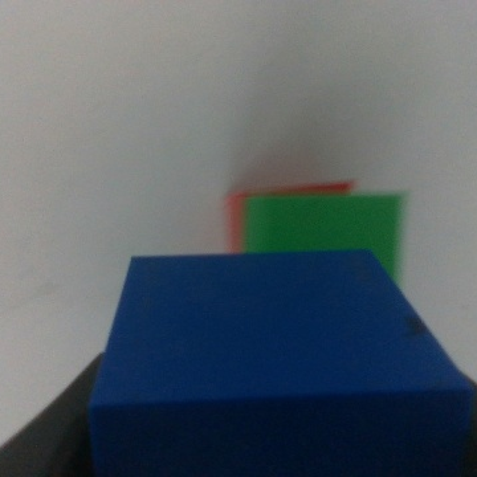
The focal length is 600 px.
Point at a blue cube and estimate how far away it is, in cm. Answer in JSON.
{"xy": [277, 358], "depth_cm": 10.4}
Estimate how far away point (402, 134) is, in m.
0.290
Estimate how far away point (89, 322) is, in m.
0.286
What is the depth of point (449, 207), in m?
0.296
